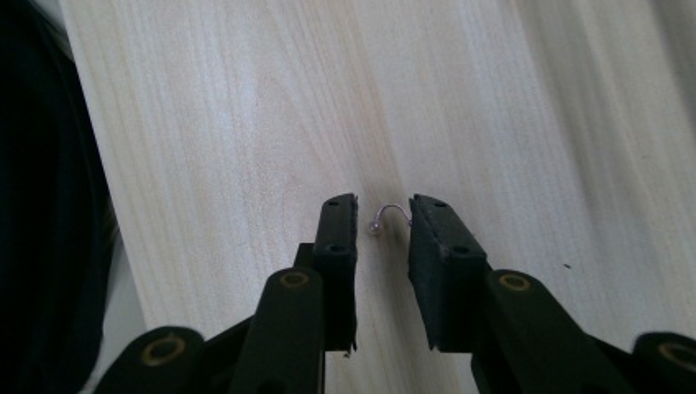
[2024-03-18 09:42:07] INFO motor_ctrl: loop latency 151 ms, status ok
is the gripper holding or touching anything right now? it doesn't look firmly gripped, but a tiny curved metal piece with a ball end sits between the jaws, with one end at or near the right one.
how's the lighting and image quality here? dim and a bit grainy
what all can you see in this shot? a black two-jaw gripper, a small curved metal piece with a ball on the end, a pale wood-grain surface, and something dark along the left edge.
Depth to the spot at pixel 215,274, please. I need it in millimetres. 130
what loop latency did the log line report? it reported a loop latency of 151 ms.
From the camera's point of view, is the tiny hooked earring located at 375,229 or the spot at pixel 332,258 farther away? tiny hooked earring located at 375,229
